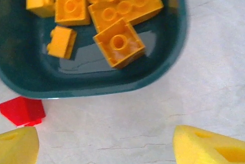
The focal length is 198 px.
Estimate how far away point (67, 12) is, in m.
0.204
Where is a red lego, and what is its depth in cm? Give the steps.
Location: (22, 111)
Edges: (0, 112), (44, 110)
Apparent size = sqrt((44 - 0)^2 + (112 - 110)^2) = 44 px
True size: about 4.5 cm
Distance = focal length * true size / apparent size = 198 * 4.5 / 44 = 20.2 cm
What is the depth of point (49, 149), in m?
0.220
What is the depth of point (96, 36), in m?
0.170
